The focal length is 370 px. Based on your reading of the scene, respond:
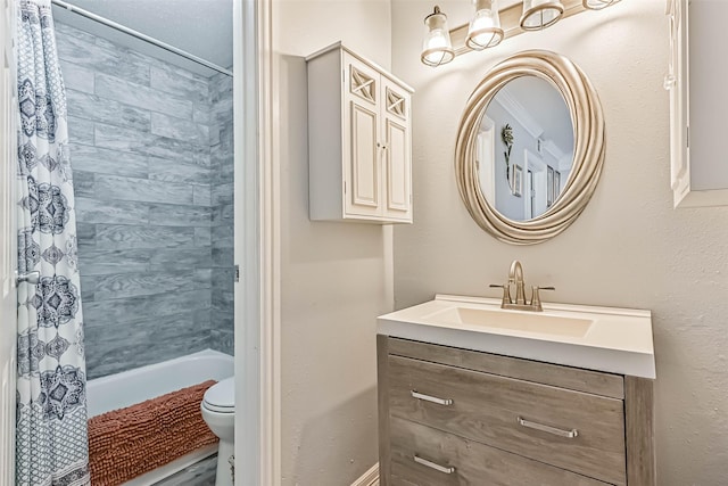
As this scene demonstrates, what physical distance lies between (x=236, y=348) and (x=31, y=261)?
0.79 meters

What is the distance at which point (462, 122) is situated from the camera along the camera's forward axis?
1.72 metres

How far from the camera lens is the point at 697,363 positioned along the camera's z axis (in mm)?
1271

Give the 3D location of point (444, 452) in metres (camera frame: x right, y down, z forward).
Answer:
(0.25, 0.66, 1.19)

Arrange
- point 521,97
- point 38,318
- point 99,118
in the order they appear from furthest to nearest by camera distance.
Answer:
point 99,118 > point 521,97 > point 38,318

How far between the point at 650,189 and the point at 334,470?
64.0 inches

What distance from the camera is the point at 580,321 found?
53.2 inches

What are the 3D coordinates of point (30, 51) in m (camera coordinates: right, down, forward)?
(-1.21, -0.69, 1.36)

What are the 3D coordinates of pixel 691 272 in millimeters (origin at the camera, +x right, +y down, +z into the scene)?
(1114, 101, 1276)

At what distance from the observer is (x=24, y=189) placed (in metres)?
1.29

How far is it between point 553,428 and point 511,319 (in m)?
0.49

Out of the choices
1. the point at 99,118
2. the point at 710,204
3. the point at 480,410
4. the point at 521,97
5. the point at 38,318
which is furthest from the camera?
the point at 99,118

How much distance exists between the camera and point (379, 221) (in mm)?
1572

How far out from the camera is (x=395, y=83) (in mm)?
1620

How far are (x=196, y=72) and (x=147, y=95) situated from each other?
420mm

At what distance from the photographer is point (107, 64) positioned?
7.63 feet

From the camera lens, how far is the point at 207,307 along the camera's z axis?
2.84 meters

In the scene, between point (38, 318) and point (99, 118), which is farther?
point (99, 118)

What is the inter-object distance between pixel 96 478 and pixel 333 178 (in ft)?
5.14

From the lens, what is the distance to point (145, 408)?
184cm

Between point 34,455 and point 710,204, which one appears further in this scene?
point 34,455

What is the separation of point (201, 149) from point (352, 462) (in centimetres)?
235
